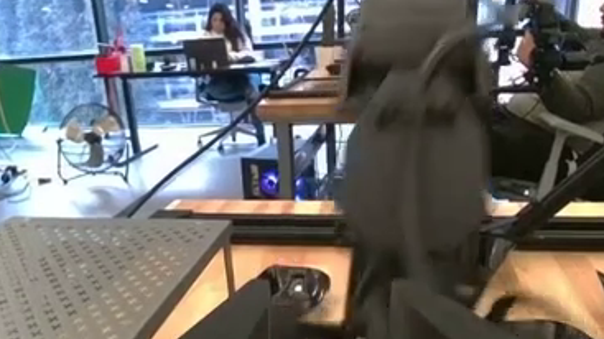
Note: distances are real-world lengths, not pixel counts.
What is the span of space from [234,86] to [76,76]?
1499 mm

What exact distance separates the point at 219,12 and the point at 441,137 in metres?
4.146

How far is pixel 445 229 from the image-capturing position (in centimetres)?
22.4

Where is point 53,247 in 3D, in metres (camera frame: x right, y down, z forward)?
(-0.199, 0.062, 0.415)

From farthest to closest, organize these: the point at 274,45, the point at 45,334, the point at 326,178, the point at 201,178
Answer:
the point at 274,45, the point at 201,178, the point at 326,178, the point at 45,334

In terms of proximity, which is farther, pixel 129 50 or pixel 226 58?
pixel 129 50

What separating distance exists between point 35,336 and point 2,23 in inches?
195.93

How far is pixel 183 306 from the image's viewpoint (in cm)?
58.0

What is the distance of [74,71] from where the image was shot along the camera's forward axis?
4508mm

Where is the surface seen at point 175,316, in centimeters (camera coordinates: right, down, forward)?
(-13.7, 15.9, 56.1)

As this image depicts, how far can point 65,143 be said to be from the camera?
14.315 feet

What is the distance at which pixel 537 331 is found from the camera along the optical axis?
45.9 cm

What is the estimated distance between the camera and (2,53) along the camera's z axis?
4.505 meters

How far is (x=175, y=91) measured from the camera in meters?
4.450

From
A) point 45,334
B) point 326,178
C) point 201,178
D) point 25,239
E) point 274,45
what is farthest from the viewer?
point 274,45

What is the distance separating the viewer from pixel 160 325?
1.024 ft

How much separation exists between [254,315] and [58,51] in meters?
4.958

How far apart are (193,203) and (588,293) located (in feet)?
2.026

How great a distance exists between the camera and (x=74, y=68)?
450.5 cm

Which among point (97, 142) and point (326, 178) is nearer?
point (326, 178)

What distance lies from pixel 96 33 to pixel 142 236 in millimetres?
4461

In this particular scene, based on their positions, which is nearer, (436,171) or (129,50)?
(436,171)

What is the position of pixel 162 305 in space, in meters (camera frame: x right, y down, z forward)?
(-0.086, 0.083, 0.318)
